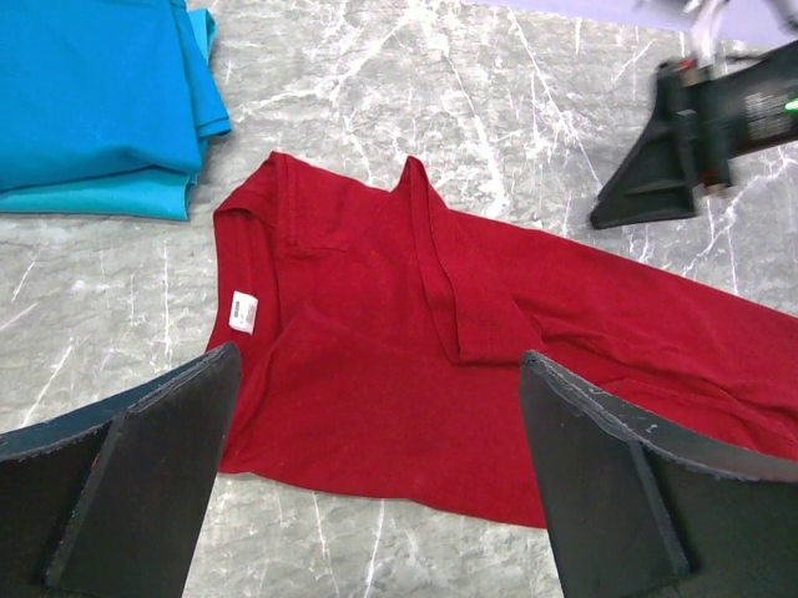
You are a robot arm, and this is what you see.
Operator: how far left or right do the fingers have to go to be in line with the red cloth at <403, 308>
(Unit: cm)
Robot: Right 0.9cm.
Operator: What advance is still needed to bring the fingertips level with the red cloth at <403, 308> in cm?
Robot: 15.5cm.
